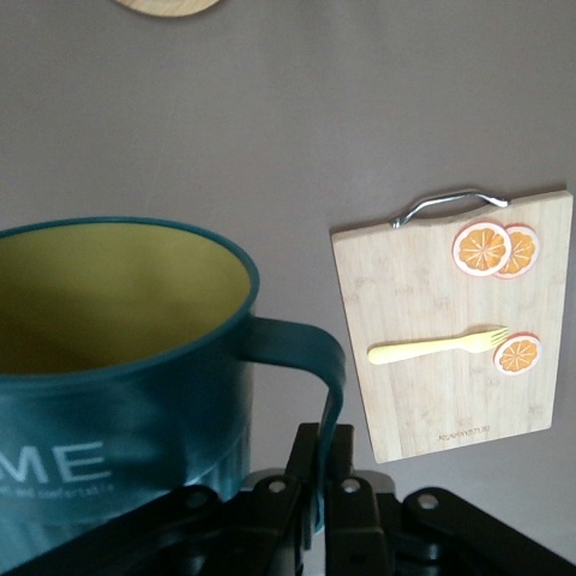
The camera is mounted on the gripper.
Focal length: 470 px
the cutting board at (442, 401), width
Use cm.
23.8
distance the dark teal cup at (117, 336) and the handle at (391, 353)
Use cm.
37.4
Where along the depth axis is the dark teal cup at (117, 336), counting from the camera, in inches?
6.5
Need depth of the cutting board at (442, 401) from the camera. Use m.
0.568
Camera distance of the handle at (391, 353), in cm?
51.2
